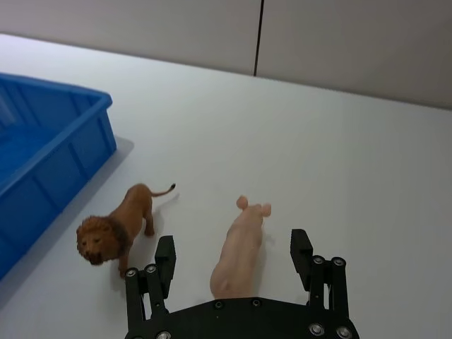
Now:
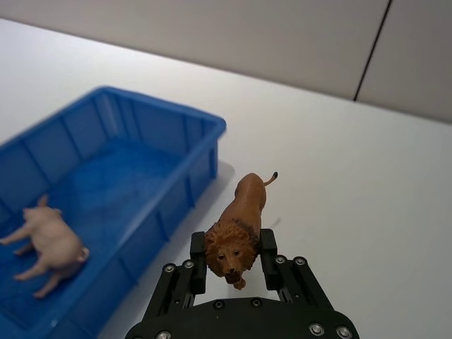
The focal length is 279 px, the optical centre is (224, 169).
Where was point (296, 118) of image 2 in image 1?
[198, 94]
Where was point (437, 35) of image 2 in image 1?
[305, 12]
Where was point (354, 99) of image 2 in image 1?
[254, 75]
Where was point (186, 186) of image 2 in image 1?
[72, 157]
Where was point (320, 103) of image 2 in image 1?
[221, 80]
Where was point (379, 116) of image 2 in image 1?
[273, 87]
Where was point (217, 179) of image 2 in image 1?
[115, 154]
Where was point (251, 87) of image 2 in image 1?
[158, 70]
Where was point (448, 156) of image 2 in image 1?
[326, 116]
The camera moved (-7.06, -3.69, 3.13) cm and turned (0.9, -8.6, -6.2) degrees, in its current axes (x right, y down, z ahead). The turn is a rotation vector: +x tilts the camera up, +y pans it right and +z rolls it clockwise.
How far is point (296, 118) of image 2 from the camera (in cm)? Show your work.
In image 1: (198, 94)
Lens distortion: small
With the camera's turn undone = (198, 94) rotated by (-0.9, 8.6, 6.2) degrees = (248, 99)
Shift in x = 248 - 296 = -48 px
Pixels from centre = 248 - 224 = 24 px
Depth = (focal length × move right - pixels from centre × move ahead) / shift = (279 × (-7.06) - 24 × 3.13) / (-48) = (-1969.74 - 75.12) / (-48) = -2044.86 / (-48) = 42.6 cm
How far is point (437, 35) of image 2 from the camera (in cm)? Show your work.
In image 1: (305, 12)
Lens distortion: small
With the camera's turn undone = (305, 12) rotated by (-0.9, 8.6, 6.2) degrees = (369, 21)
Shift in x = 369 - 437 = -68 px
Pixels from centre = 369 - 224 = 145 px
Depth = (focal length × move right - pixels from centre × move ahead) / shift = (279 × (-7.06) - 145 × 3.13) / (-68) = (-1969.74 - 453.85) / (-68) = -2423.59 / (-68) = 35.6 cm
